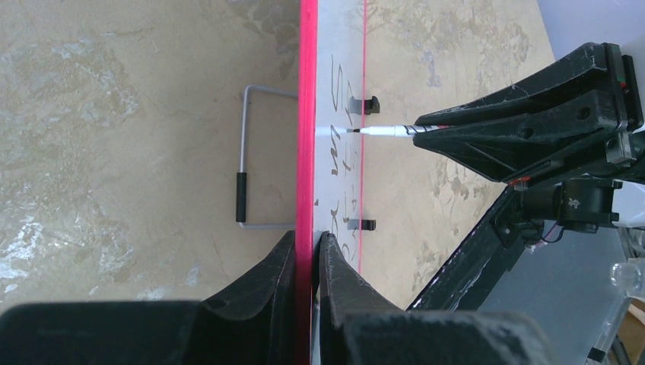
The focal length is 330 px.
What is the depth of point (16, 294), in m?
0.261
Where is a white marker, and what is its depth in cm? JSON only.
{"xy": [399, 131], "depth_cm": 26.5}
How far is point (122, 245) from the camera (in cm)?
29.7
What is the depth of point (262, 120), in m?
0.364
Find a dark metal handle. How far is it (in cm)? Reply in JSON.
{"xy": [240, 192], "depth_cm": 34.9}
